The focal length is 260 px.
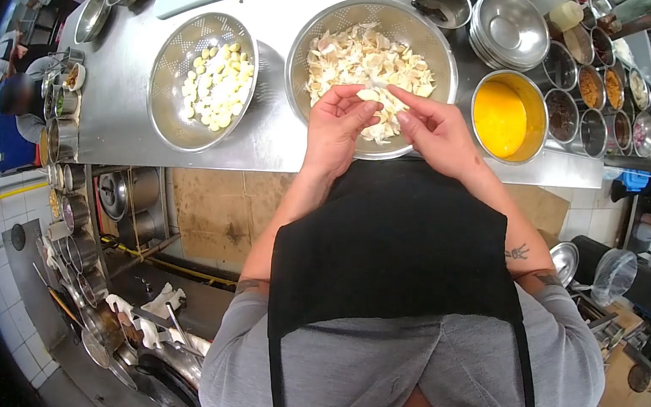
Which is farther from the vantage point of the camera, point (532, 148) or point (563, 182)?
point (563, 182)

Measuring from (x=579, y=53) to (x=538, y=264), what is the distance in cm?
55.4

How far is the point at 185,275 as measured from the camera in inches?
53.58

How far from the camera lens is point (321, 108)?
0.342 meters

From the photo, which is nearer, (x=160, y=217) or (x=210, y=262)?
(x=160, y=217)

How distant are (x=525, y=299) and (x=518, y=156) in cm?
32.4

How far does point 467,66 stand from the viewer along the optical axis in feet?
1.437

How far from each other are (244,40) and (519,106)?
602 mm

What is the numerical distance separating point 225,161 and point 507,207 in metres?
0.554

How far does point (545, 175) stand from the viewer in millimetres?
473

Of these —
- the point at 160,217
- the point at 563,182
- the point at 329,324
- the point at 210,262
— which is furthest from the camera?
the point at 210,262

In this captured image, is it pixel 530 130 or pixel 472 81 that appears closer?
pixel 530 130

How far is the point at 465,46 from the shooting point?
42.1 cm

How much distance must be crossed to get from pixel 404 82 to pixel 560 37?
1.301 feet

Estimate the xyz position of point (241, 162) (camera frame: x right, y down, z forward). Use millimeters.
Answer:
(-189, -86, 553)

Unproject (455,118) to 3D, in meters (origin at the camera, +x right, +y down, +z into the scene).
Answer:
(0.149, -0.098, 0.263)

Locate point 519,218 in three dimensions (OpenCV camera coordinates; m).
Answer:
(0.264, 0.027, 0.287)

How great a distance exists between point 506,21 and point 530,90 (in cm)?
16.2

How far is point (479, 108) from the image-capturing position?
0.421m

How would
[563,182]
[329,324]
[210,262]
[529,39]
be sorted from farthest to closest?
1. [210,262]
2. [563,182]
3. [529,39]
4. [329,324]

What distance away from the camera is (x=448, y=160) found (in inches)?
10.94

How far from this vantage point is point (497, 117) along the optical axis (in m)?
0.414

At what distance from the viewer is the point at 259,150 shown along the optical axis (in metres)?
0.541
